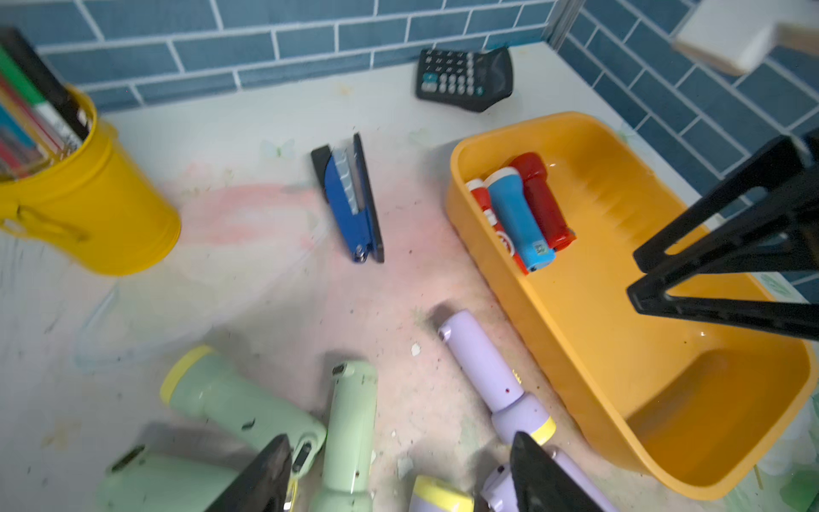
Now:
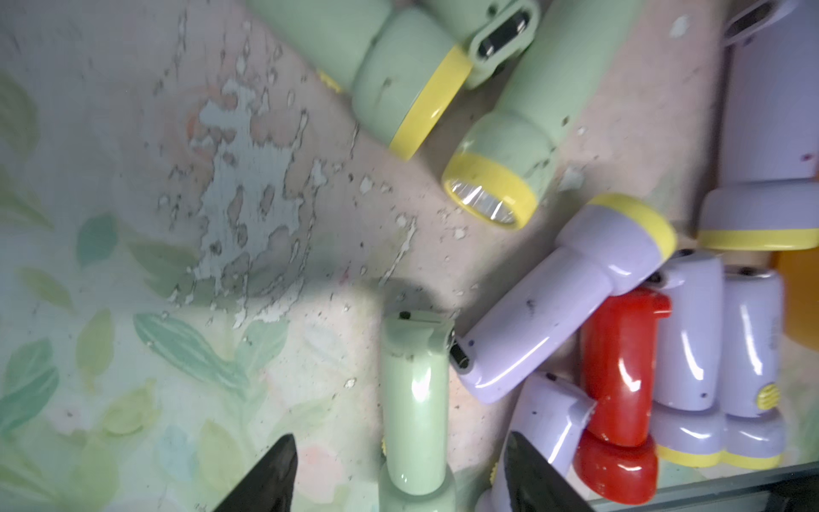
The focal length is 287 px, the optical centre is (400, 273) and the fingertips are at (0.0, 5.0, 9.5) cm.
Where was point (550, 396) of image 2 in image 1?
out of view
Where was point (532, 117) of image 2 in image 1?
[337, 488]
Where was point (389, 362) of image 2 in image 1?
out of view
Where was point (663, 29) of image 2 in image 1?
[408, 355]
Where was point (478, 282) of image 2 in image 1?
out of view
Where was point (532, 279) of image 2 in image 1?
out of view
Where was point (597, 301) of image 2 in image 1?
out of view
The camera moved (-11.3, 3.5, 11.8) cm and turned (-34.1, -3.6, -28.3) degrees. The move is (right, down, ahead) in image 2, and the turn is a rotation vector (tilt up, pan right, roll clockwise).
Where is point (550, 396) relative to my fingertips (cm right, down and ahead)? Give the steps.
Match in image 1: out of view, so can't triangulate
Estimated depth ≈ 16.5 cm
Right of the camera ≈ 8.6 cm
Down from the camera ≈ 6.6 cm
From the fingertips = (right, down, depth) − fingertips = (8.6, 6.6, 16.5) − (0.0, 5.0, 9.5) = (8.6, 1.6, 7.0) cm
Between the fingers? no
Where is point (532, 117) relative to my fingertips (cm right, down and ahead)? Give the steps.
Match in image 1: (337, 488)
Lens distortion: small
Corrected for the turn = (337, 488) rotated by (34.1, 3.6, 28.3) degrees = (326, 252)
Shift in x = 326 − 532 = -206 px
Pixels from centre = 326 − 400 = -74 px
Depth = (focal length × move right − pixels from centre × move ahead) / shift = (287 × (-11.3) − (-74) × 11.8) / (-206) = (-3243.1 − (-873.2)) / (-206) = -2369.9 / (-206) = 11.5 cm
Right of the camera ≈ 5.3 cm
Down from the camera ≈ -5.9 cm
From the fingertips = (right, down, depth) − fingertips = (5.3, -5.9, 11.5) − (0.0, 5.0, 9.5) = (5.3, -10.9, 2.0) cm
Between the fingers? no
